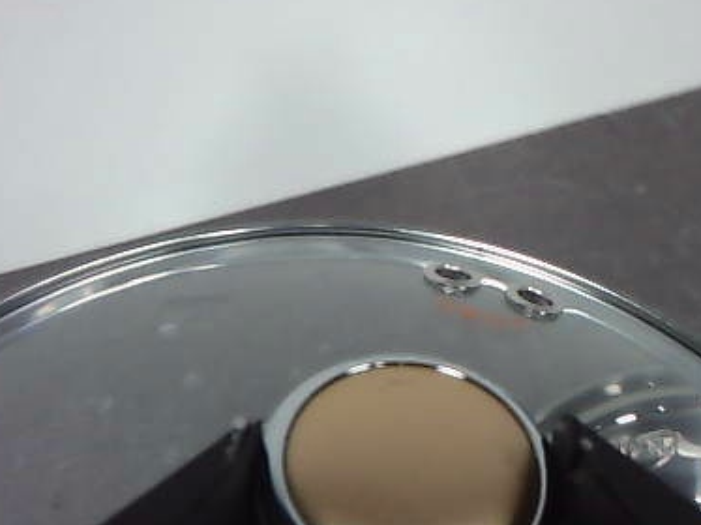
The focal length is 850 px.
Which one is farther, camera-wise: the surface at x=300, y=507 or the surface at x=345, y=87?
The surface at x=345, y=87.
What's the z-distance of the surface at x=388, y=462 from the camera?
120 millimetres.
Let me know the depth of the surface at x=107, y=480.
168 millimetres.
How far is the surface at x=313, y=197 from where the picture was taken?
828 millimetres.
The surface at x=255, y=40 and the surface at x=180, y=396: which one is nearer to the camera?
The surface at x=180, y=396.
what is distance between the surface at x=313, y=197 and the surface at x=388, y=462
715 millimetres.
how far is the surface at x=300, y=507 from the surface at x=180, y=396 in real life
74 millimetres.
